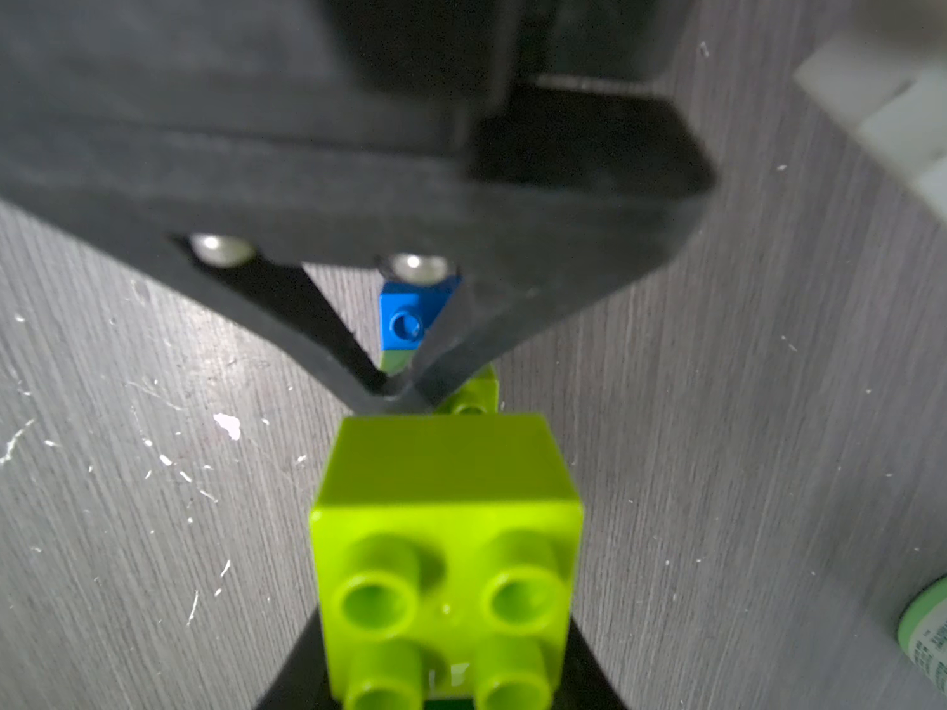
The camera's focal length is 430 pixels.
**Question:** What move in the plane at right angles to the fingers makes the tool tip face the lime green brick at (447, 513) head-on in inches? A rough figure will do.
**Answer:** It needs 0 inches to the left and 2 inches up.

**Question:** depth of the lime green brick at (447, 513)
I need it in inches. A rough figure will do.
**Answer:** Approximately 2 inches.

